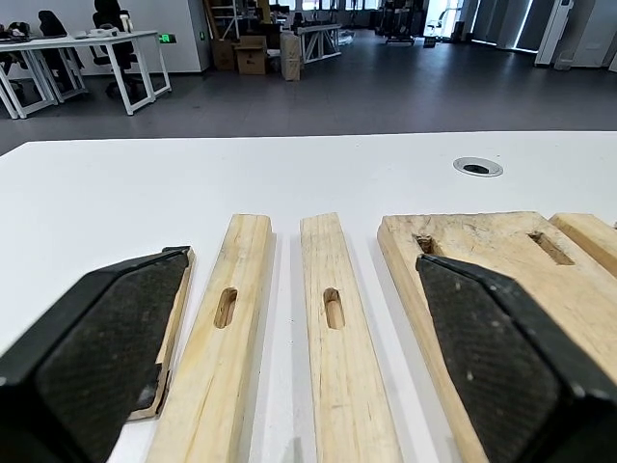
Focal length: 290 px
Q1. For my depth test, please say which of pixel (78, 221) and pixel (173, 351) is the farther object.
A1. Pixel (78, 221).

Q2. For my depth test, please say which of pixel (353, 281) and pixel (196, 342) is the farther object.
A2. Pixel (353, 281).

Q3. For my depth test, please say which of pixel (98, 386) and pixel (321, 248) is the farther object.
A3. Pixel (321, 248).

Q4. Estimate the camera's range to pixel (131, 185).
A4. 355 millimetres.

